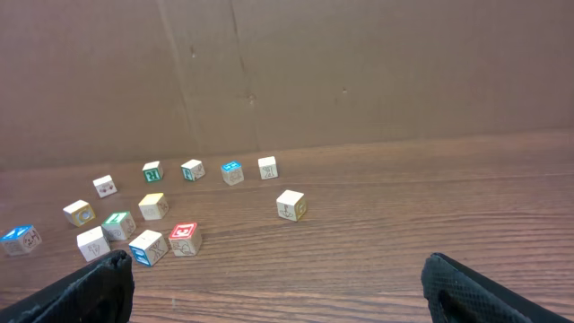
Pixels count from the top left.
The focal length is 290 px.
What's the distance from my viewpoint to the point at (x=395, y=231) (centimetres)? A rough figure will do. Use a full sentence.
Answer: The distance from the camera to the point at (x=395, y=231) comes out to 36 cm.
What's nearer the camera in this picture, the point at (x=378, y=286) or the point at (x=129, y=108)? Use a full sentence.
Answer: The point at (x=378, y=286) and the point at (x=129, y=108) differ in depth, and the closer of them is the point at (x=378, y=286).
whether the point at (x=145, y=27) is farther from the viewer than the point at (x=315, y=268)
Return a boolean.
Answer: true
what depth is the point at (x=344, y=290) at
I need it in centimetres. A rough figure will do. Use a full sentence.
Answer: The point at (x=344, y=290) lies at roughly 29 cm from the camera.
Give me the direct distance from the point at (x=378, y=286) to the point at (x=395, y=231). I need it in centimetres. A rough figure will do. Use a full sentence.
Answer: The estimated distance from the point at (x=395, y=231) to the point at (x=378, y=286) is 9 cm.
Where along the depth axis is the point at (x=167, y=307), counting from the camera (centimetres)? A rough figure will do. Use a full sentence.
Answer: As far as I can tell, the point at (x=167, y=307) is 31 cm from the camera.
I'm wondering how far the point at (x=167, y=307) is from the point at (x=344, y=290). I need it in centimetres. A rough figure will do. Use a full sentence.
Answer: The point at (x=344, y=290) and the point at (x=167, y=307) sit about 19 cm from each other.
